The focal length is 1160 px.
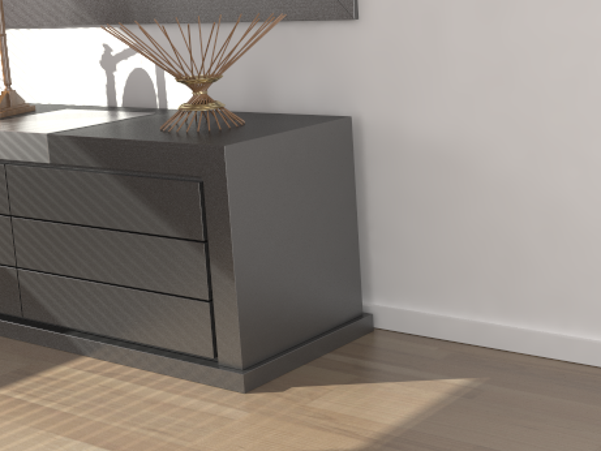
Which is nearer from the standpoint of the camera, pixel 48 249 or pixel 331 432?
pixel 331 432

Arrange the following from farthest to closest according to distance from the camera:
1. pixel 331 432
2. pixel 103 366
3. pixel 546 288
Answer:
pixel 103 366 > pixel 546 288 > pixel 331 432

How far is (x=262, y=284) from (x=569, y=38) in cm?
95

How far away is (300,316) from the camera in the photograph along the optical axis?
3001 millimetres

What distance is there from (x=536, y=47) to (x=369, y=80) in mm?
514

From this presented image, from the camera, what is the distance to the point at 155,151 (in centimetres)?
287

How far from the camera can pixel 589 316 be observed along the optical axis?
2835 millimetres

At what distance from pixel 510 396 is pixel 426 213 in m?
0.61

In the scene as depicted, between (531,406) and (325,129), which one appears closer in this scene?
(531,406)

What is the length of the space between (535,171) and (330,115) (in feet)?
2.12

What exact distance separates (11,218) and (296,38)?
95 cm

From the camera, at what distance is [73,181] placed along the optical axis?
3100 millimetres

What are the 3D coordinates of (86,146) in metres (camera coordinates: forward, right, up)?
(3.04, -0.56, 0.21)

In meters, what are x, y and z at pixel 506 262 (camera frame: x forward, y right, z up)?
(2.95, 0.53, -0.10)

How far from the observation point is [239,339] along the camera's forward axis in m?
2.83

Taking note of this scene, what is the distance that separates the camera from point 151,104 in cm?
367

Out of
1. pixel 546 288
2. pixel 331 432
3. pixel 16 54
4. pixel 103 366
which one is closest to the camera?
pixel 331 432

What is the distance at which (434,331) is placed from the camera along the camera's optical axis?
312 centimetres

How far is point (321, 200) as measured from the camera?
302 centimetres

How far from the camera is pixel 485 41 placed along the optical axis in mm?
2854

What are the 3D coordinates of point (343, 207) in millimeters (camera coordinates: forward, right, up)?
(3102, 116, 48)

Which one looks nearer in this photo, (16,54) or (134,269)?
(134,269)

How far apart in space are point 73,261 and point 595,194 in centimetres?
140
